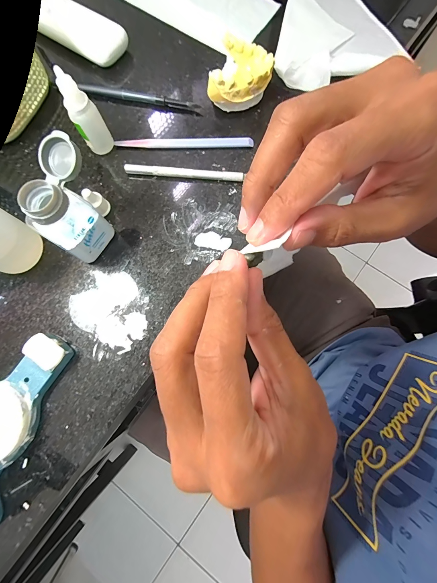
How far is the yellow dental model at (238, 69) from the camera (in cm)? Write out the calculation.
Opposite edges: (254, 43), (225, 112)
True span ≈ 7.4 cm
Span in the image = √((254 - 225)² + (112 - 43)²) = 75 px
Focal length ≈ 250 px
Distance from the camera = focal length · true span / span in the image = 250 · 7.4 / 75 = 24.7 cm
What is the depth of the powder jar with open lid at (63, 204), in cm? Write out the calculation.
Opposite edges: (42, 139), (95, 261)
True span ≈ 10.6 cm
Span in the image = √((95 - 42)² + (261 - 139)²) = 133 px
Distance from the camera = focal length · true span / span in the image = 250 · 10.6 / 133 = 19.9 cm
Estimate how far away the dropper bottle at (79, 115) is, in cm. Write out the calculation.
Opposite edges: (53, 66), (110, 152)
True span ≈ 9.2 cm
Span in the image = √((110 - 53)² + (152 - 66)²) = 103 px
Distance from the camera = focal length · true span / span in the image = 250 · 9.2 / 103 = 22.3 cm
